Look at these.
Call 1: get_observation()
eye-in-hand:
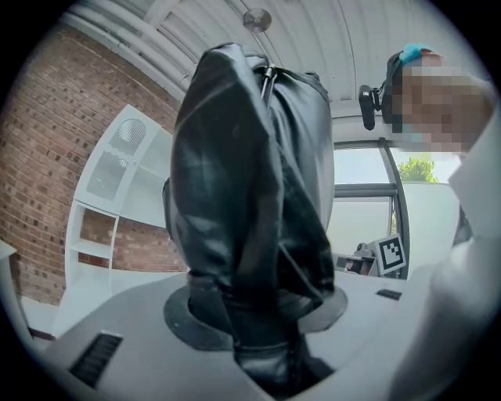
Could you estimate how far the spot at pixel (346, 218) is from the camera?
103.0 centimeters

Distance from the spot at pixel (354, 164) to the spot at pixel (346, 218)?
67.2 centimeters

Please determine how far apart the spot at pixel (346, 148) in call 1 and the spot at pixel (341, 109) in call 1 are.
49.0 centimeters

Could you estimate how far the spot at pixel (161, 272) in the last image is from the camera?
81.1 centimeters

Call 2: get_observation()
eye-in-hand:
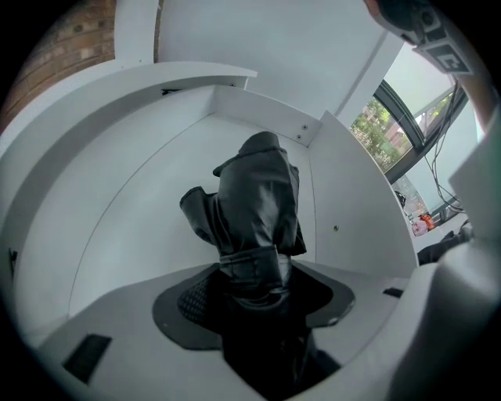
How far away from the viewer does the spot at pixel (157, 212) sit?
12.2 centimeters

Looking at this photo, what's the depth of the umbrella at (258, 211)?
8.2 centimeters

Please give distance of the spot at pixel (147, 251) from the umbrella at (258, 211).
12.8 centimeters

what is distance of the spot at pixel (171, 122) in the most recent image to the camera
17.2 centimeters

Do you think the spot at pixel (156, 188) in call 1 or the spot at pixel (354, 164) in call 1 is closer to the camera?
the spot at pixel (156, 188) in call 1

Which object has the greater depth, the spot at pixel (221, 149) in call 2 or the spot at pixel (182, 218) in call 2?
the spot at pixel (221, 149) in call 2

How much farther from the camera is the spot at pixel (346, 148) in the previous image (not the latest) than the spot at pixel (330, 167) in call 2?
102.6 centimeters

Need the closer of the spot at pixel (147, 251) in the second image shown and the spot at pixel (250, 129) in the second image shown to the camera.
the spot at pixel (147, 251) in the second image shown

